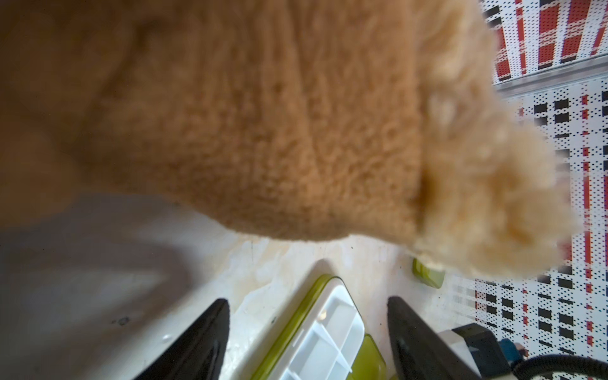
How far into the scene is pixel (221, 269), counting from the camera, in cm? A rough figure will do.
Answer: Around 11 centimetres.
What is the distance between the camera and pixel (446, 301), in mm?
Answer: 384 millimetres or so.
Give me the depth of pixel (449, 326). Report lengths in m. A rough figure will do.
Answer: It's about 0.40 metres away.
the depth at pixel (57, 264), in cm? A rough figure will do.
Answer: Roughly 7 centimetres from the viewpoint.
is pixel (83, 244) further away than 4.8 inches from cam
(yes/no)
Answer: No
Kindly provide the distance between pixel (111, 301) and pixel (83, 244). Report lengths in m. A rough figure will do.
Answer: Somewhere around 0.02 metres.
